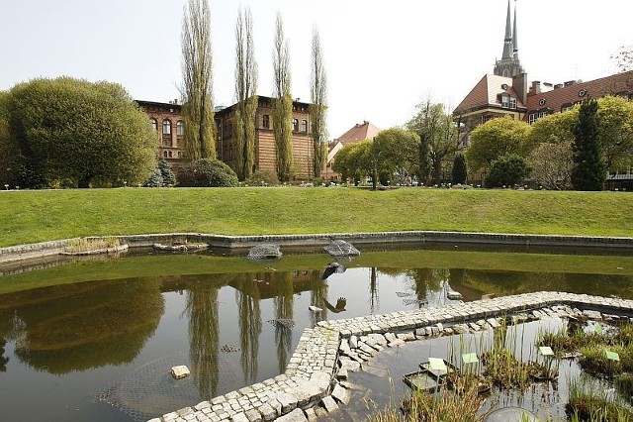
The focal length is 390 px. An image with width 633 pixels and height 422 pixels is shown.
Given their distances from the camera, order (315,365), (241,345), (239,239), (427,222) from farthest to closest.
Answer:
(427,222) > (239,239) > (241,345) > (315,365)

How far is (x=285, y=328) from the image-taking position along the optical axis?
7652 mm

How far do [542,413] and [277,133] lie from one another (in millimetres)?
37531

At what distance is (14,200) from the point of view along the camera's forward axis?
62.4ft

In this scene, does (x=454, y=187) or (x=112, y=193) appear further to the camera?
(x=454, y=187)

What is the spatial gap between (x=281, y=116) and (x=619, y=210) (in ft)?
96.0

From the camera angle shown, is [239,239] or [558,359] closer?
[558,359]

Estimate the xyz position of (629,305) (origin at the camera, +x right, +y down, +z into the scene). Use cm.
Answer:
(689, 208, 850)

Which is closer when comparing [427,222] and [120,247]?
[120,247]

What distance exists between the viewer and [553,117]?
124 feet

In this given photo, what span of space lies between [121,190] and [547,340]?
22.3 m

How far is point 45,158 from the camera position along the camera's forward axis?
24.4 meters

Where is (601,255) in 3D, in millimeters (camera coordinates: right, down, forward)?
(11733, 1810, 15875)

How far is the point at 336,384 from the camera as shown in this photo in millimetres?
5406

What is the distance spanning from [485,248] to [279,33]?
33.3 metres

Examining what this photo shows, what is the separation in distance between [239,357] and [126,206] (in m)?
16.9

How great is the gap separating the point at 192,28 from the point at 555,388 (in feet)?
131

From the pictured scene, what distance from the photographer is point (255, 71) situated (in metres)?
39.2

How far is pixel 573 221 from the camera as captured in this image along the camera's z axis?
21094 millimetres

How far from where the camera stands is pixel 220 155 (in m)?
48.0

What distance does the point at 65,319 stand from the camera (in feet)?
26.6

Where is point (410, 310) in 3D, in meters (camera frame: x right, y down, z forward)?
(2.06, 2.16, 8.41)

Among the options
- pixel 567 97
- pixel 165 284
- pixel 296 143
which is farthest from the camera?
pixel 567 97
